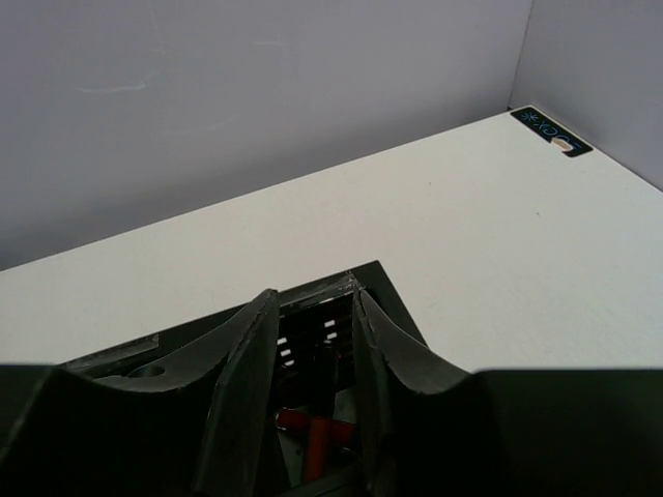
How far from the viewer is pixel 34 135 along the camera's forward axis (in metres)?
0.383

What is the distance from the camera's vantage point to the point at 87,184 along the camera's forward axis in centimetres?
43.4

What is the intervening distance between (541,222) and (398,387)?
394mm

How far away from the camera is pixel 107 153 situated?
0.419 meters

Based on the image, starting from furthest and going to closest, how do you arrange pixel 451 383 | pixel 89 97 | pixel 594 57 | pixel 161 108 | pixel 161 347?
pixel 594 57 → pixel 161 108 → pixel 89 97 → pixel 161 347 → pixel 451 383

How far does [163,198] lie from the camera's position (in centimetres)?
47.7

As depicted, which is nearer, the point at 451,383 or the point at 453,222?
the point at 451,383

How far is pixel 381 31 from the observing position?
0.441 meters

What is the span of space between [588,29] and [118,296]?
56.1cm

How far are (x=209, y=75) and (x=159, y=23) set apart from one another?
0.062 metres

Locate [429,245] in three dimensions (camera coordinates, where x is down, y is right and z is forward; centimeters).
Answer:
(-0.9, 9.4, 39.3)

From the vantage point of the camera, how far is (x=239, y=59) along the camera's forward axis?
40.6 centimetres

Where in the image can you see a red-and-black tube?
[323,440]

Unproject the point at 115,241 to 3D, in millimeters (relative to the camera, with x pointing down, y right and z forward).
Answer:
(-14, -236, 439)

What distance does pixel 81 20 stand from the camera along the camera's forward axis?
339 millimetres

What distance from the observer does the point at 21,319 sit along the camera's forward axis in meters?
0.379

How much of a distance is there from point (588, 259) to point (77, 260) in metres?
0.507
